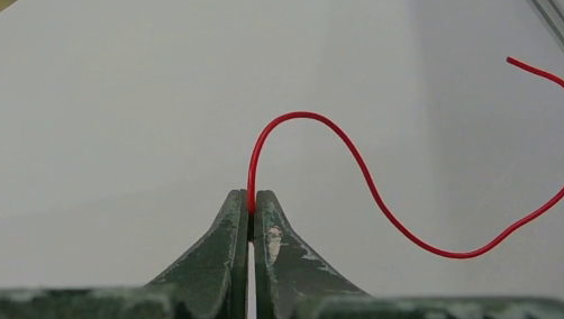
Of point [461, 83] and point [128, 71], the camera is closer to point [128, 71].
The scene depth at point [540, 229] is 874 mm.
Point [328, 27] lies at roughly 765 mm from the camera.
The camera sees point [234, 130] at a depth of 705 mm.
Point [234, 130] and point [554, 236] sit about 606 mm from each other.
As the crow flies, point [128, 71] to point [540, 229] is 741 mm.
Measured point to point, point [461, 83] and point [483, 194] are 193 mm apart.
